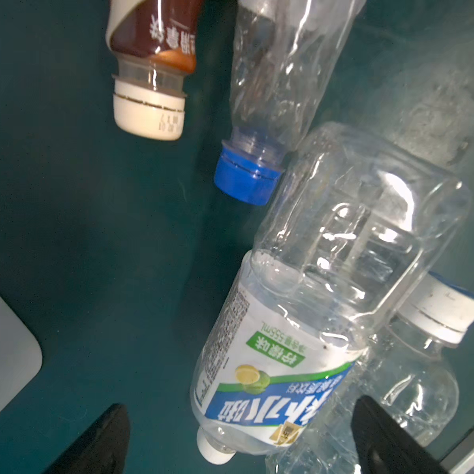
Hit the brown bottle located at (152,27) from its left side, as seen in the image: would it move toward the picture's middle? yes
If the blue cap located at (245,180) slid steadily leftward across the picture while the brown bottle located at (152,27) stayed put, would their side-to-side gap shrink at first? yes
